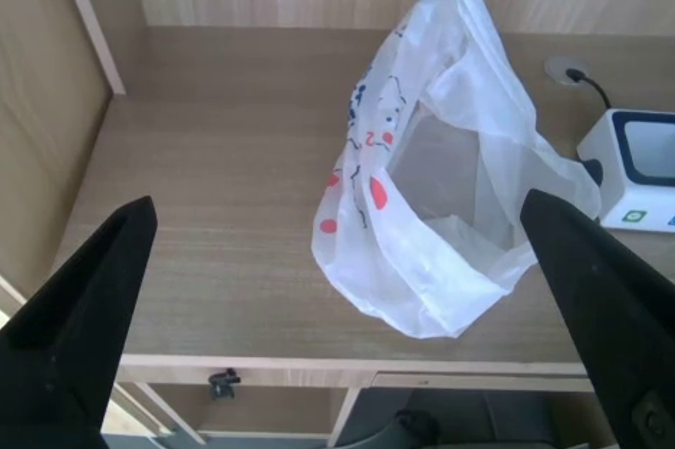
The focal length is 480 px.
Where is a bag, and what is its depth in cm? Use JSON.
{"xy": [422, 250], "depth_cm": 36.5}
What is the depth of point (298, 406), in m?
0.958
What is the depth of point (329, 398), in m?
0.964
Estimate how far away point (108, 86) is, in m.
0.586
